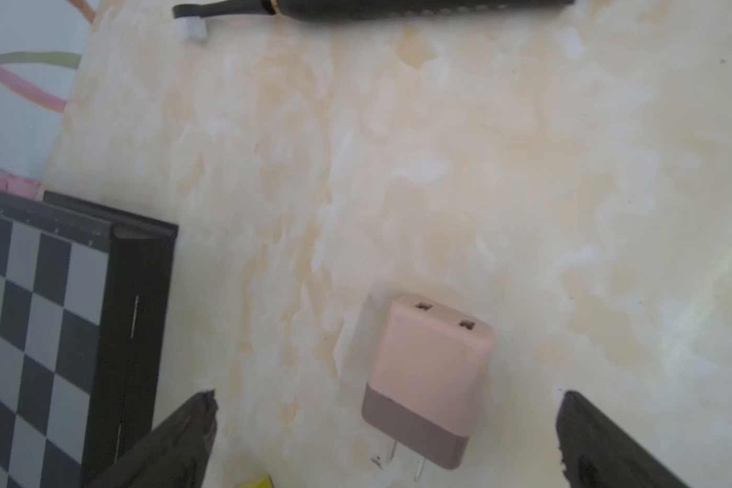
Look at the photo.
The rounded pink USB adapter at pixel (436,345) sits on which side of the fingers, left or right? Reply in plain English. Looks like right.
I need the approach-axis distance from the fingertips to the rounded pink USB adapter. (in millimetres) Reply in plain English. Looks like 30 millimeters.
